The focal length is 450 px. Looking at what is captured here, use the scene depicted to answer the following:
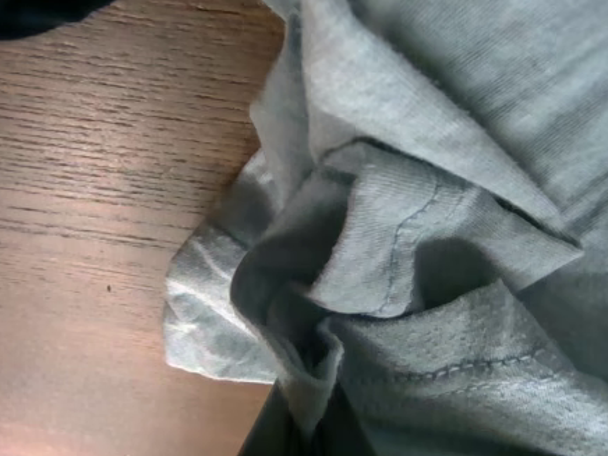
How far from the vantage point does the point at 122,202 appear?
14.1 cm

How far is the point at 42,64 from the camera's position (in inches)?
4.33

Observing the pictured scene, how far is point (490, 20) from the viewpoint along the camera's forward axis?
0.083 metres

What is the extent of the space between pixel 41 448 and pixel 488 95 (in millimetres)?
406

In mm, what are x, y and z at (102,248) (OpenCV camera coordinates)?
(-70, 7, 158)

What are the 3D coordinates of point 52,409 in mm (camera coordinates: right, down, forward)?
(-156, 113, 281)

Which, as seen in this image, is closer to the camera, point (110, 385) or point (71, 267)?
point (71, 267)

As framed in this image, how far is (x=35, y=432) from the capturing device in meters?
0.321

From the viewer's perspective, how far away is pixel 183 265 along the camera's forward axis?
0.417 feet

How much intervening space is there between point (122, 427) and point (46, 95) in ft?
0.794

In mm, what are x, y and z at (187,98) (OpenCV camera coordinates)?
(-28, -32, 112)

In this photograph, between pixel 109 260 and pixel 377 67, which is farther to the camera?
pixel 109 260

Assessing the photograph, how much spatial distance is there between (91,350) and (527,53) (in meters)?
0.215

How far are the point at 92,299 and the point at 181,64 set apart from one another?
4.56 inches

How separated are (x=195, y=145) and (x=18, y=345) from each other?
168 mm

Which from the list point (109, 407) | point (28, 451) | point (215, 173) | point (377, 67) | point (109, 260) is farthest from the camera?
point (28, 451)

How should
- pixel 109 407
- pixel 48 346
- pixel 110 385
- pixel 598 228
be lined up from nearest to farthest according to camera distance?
pixel 598 228
pixel 48 346
pixel 110 385
pixel 109 407

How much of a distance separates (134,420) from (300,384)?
0.237m

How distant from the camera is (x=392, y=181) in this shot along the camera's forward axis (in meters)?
0.092

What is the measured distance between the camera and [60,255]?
164mm

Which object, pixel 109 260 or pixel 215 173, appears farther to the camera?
pixel 109 260

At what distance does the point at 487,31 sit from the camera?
0.277 ft

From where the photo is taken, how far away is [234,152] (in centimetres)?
12.2
